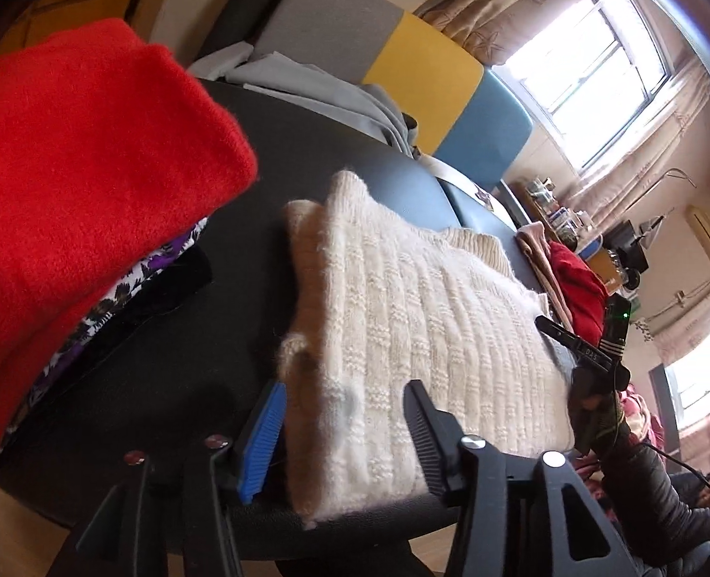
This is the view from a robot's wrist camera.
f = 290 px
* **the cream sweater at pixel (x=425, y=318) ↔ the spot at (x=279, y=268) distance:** 10.7 centimeters
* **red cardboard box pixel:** not in frame
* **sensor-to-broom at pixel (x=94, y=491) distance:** not in this picture
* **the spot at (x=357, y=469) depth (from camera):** 11.7 centimeters
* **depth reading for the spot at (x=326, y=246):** 18.1 centimeters
